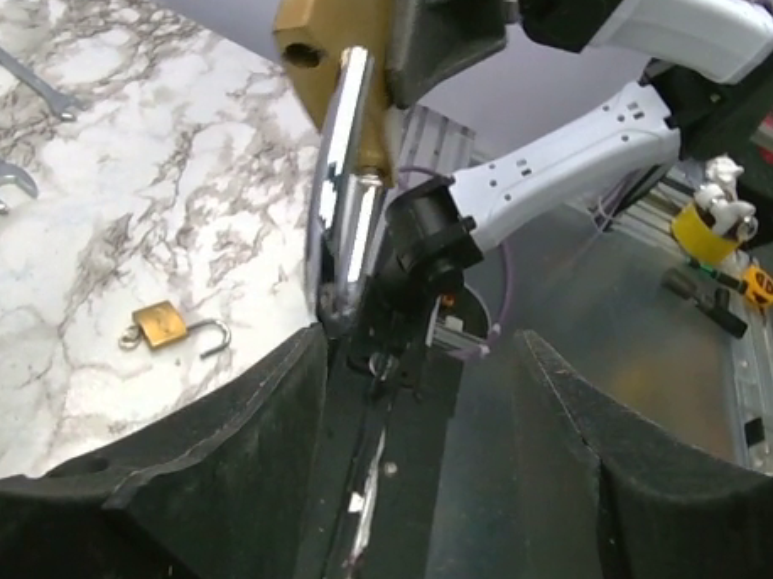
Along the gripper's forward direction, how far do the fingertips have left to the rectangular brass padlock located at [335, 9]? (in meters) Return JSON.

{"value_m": 0.070}

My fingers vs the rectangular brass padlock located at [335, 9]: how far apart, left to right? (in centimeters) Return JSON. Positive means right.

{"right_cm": -2.1}

